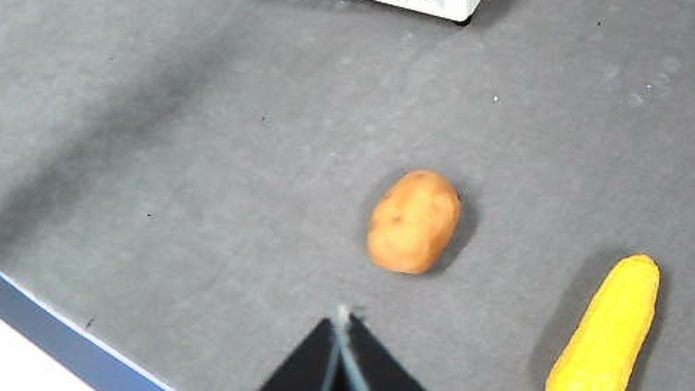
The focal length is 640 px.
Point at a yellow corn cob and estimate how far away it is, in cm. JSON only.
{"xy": [591, 375], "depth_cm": 41.3}
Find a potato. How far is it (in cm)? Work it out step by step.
Pixel: (414, 218)
Edge pixels: (384, 267), (442, 177)
Size in pixels = √((442 − 384)² + (267 − 177)²) = 107 px
Physical size ≈ 8.5 cm
Depth = focal length × physical size / size in pixels = 640 × 8.5 / 107 = 50.8 cm
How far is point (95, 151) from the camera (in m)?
0.655
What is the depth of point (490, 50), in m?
0.632
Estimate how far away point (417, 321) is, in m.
0.496
